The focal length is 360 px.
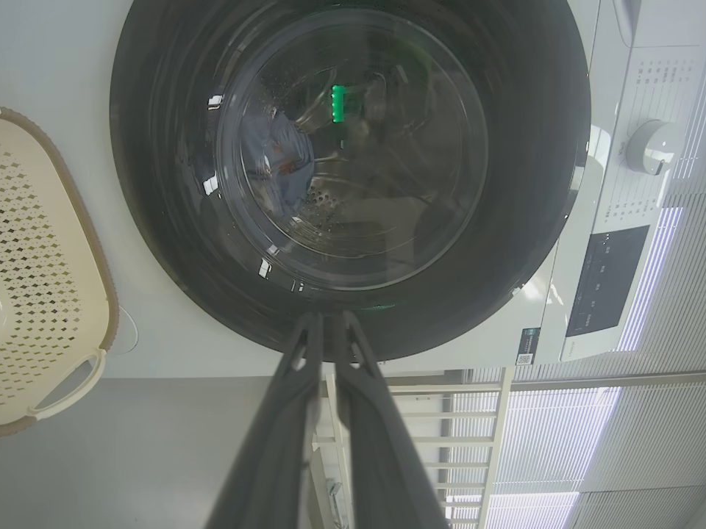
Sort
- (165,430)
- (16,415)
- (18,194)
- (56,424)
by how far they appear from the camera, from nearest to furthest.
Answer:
(16,415), (18,194), (56,424), (165,430)

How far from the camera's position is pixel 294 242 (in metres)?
0.464

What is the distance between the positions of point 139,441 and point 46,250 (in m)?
0.455

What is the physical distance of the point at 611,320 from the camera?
0.502 metres

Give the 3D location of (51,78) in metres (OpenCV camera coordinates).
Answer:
(-0.322, -0.200, 0.365)

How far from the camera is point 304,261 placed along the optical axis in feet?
1.539

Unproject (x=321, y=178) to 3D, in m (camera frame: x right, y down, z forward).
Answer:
(-0.039, -0.103, 0.437)

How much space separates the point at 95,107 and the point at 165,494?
789mm

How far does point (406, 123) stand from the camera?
41.2 cm

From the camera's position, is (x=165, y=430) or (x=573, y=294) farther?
(x=165, y=430)

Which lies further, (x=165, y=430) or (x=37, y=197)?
(x=165, y=430)

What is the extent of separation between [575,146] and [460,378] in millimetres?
1433

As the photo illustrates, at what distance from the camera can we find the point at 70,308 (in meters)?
0.447

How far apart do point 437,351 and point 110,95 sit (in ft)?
1.616

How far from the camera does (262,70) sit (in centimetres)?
37.7

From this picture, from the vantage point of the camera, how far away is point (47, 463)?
0.472 meters

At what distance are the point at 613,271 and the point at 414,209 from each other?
0.894 feet

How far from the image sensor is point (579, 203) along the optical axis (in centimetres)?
41.4

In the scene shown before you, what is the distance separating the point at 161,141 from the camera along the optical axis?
0.362 m

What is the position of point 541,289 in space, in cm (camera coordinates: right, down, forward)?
(24.1, 3.3, 46.3)

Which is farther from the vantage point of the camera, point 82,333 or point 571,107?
point 82,333

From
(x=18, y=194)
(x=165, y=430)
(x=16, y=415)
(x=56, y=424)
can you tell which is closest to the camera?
(x=16, y=415)

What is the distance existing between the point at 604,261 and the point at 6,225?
0.745m
